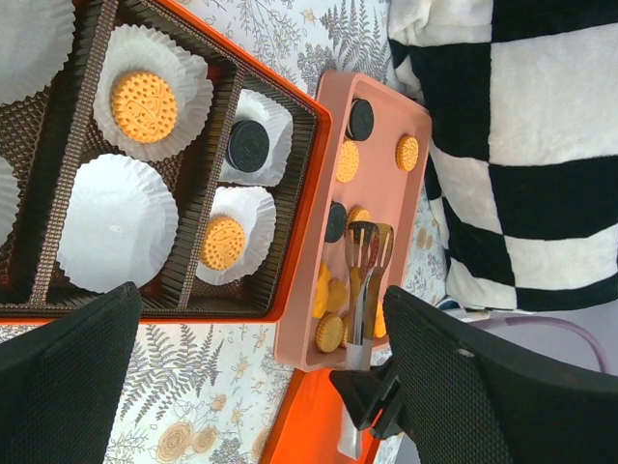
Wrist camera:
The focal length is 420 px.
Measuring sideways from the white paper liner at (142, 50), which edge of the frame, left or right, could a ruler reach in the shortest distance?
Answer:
left
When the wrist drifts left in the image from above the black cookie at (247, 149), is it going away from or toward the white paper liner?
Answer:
toward
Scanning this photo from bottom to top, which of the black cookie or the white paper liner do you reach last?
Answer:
the white paper liner
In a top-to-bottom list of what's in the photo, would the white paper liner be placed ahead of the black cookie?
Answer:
yes
